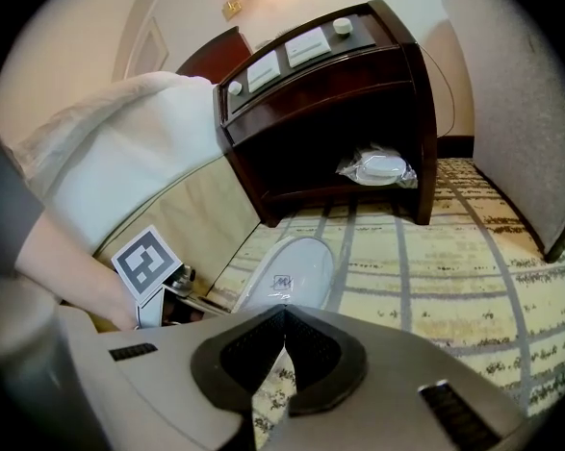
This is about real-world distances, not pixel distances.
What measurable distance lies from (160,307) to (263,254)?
0.328 metres

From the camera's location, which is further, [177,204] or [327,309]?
[177,204]

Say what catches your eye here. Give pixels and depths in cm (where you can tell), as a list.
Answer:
- dark wooden nightstand (331, 105): 23.1 cm
- slippers (289, 274)

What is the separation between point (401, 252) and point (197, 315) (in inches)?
14.39

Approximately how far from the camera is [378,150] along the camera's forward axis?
29.3cm

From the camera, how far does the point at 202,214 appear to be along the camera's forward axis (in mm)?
375

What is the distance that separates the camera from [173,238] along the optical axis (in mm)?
308

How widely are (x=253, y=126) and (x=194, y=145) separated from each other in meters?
0.178

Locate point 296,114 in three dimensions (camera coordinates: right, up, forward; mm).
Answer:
(30, 236, 268)

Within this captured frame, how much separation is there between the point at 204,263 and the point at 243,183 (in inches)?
10.90

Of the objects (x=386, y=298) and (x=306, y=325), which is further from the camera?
(x=386, y=298)

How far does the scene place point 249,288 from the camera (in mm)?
202

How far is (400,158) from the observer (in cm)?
23.9

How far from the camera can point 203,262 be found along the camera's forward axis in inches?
14.72

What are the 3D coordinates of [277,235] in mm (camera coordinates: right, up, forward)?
(-16, -32, 482)

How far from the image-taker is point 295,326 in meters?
0.080

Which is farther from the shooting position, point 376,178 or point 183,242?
point 183,242

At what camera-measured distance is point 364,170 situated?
0.249 m
